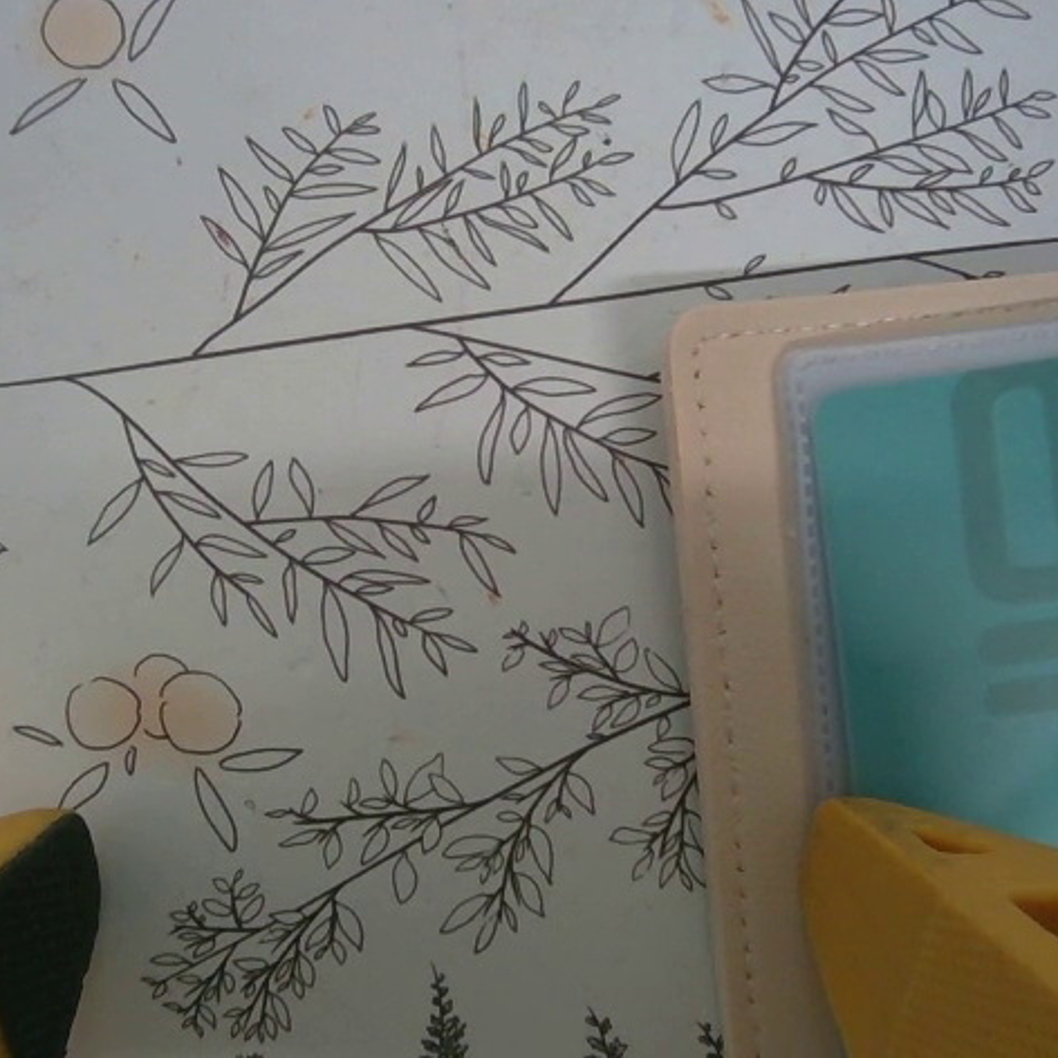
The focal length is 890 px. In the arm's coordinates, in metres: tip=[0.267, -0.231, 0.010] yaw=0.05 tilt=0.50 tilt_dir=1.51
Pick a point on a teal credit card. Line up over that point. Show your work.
Teal credit card: at (1000, 543)
Where the gripper would land: (445, 836)
Offset right in the picture ≈ 0.060 m
Offset up in the picture ≈ 0.031 m
Picture right, in the arm's axes = (cos(yaw), sin(yaw)) = (cos(0.05), sin(0.05)) = (0.999, 0.050)
Picture up, in the arm's axes = (-sin(yaw), cos(yaw)) = (-0.050, 0.999)
Move = offset right × picture right + offset up × picture up = 0.060 × (0.999, 0.050) + 0.031 × (-0.050, 0.999) = (0.058, 0.034) m
Goal = tip + move = (0.267, -0.231) + (0.058, 0.034) = (0.325, -0.197) m
Length of the move = √(0.058² + 0.034²) = 0.067 m
Lined up already (within 0.02 m)? 0.067 ≥ 0.02, so no
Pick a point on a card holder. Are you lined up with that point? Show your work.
Card holder: at (720, 655)
Where the gripper would land: (445, 836)
Offset right in the picture ≈ 0.031 m
Offset up in the picture ≈ 0.019 m
Picture right, in the arm's axes = (cos(yaw), sin(yaw)) = (cos(0.05), sin(0.05)) = (0.999, 0.050)
Picture up, in the arm's axes = (-sin(yaw), cos(yaw)) = (-0.050, 0.999)
Move = offset right × picture right + offset up × picture up = 0.031 × (0.999, 0.050) + 0.019 × (-0.050, 0.999) = (0.030, 0.021) m
Goal = tip + move = (0.267, -0.231) + (0.030, 0.021) = (0.297, -0.210) m
Length of the move = √(0.030² + 0.021²) = 0.037 m
Lined up (within 0.02 m)? 0.037 ≥ 0.02, so no
